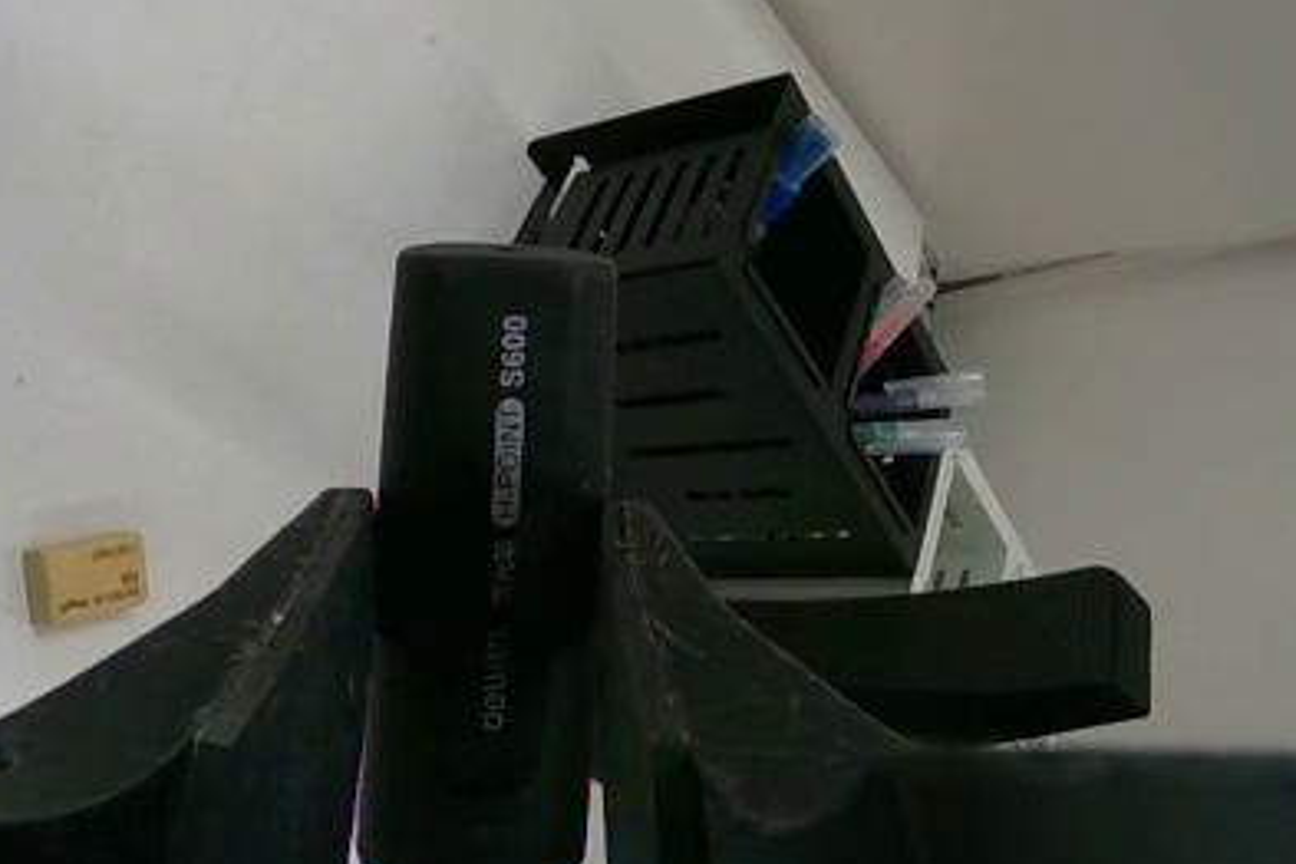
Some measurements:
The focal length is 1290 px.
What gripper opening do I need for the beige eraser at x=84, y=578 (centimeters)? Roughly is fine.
2 centimeters.
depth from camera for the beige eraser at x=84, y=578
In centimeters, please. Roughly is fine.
37 centimeters.
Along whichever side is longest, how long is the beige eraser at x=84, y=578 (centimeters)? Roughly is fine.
3 centimeters.
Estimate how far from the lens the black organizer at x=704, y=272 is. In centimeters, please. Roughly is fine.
44 centimeters.
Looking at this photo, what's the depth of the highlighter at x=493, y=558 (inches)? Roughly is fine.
5 inches.
